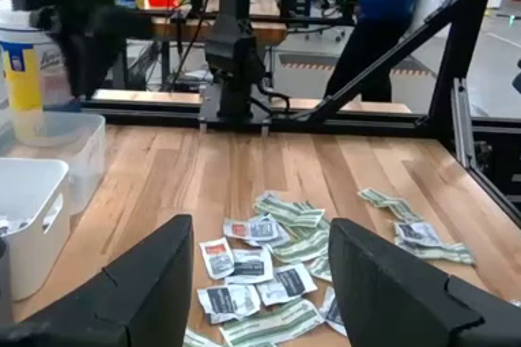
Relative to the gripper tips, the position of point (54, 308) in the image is lower.
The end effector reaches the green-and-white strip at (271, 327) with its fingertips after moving 0.026 m to the right, 0.209 m down and 0.220 m forward.
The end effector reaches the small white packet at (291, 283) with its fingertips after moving 0.050 m to the right, 0.201 m down and 0.273 m forward.
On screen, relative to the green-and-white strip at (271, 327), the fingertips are higher.
